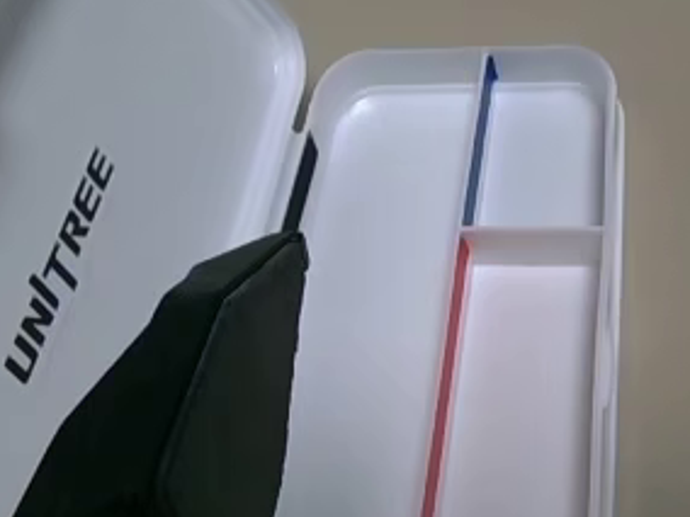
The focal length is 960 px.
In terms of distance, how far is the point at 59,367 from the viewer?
201mm

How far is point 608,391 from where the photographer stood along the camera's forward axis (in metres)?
0.211

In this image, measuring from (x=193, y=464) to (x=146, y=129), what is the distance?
0.153m

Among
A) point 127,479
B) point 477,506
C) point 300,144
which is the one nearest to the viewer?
point 127,479

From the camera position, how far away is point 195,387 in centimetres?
9.1

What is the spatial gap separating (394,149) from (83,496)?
19.3cm

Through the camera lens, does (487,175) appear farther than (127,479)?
Yes

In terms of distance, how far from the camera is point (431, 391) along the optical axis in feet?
0.725

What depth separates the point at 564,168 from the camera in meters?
0.250

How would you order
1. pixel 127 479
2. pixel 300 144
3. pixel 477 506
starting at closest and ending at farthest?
pixel 127 479 → pixel 477 506 → pixel 300 144

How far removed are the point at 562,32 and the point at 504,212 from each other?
0.070m

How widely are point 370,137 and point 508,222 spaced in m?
0.049

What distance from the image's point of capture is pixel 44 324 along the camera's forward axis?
0.657ft

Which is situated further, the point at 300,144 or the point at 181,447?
the point at 300,144

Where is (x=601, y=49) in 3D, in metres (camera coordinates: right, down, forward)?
(0.075, -0.062, 0.274)

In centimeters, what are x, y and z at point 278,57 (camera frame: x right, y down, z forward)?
(-1.8, -5.6, 26.9)

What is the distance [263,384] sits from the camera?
10.9cm

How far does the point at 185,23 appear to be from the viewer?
0.799ft

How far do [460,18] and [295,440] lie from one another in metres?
0.143

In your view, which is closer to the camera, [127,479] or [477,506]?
[127,479]

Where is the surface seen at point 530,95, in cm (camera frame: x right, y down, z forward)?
(5.2, -4.6, 26.6)

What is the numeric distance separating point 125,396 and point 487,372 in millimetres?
144

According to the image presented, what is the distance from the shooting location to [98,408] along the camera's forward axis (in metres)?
0.090
